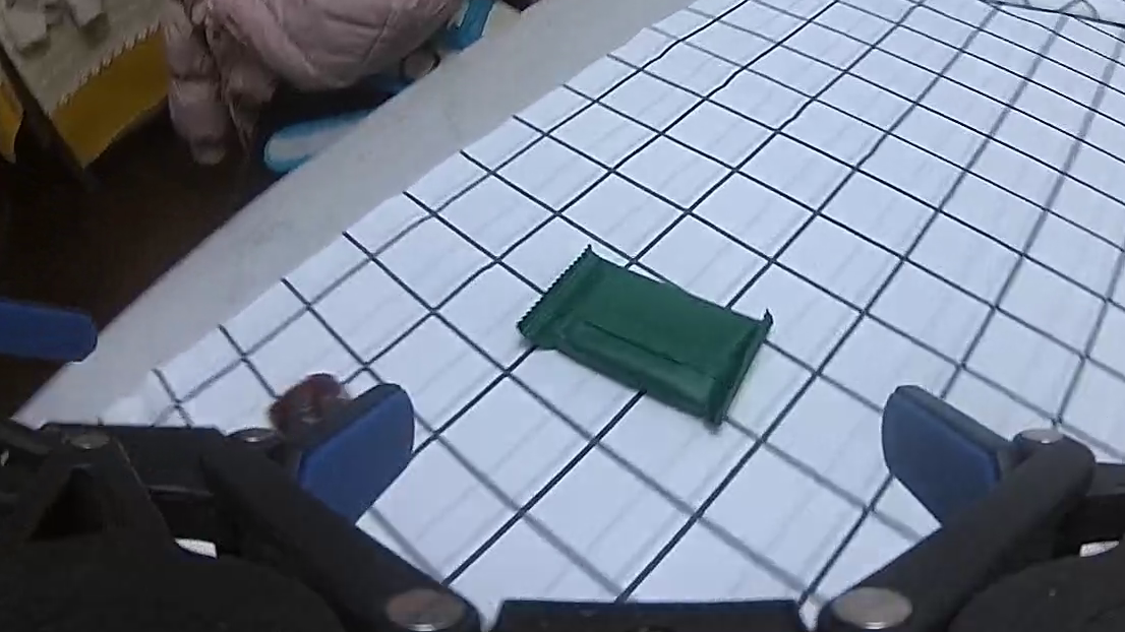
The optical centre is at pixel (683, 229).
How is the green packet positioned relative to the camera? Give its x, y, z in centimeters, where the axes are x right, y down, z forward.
(0.0, 4.7, 29.3)

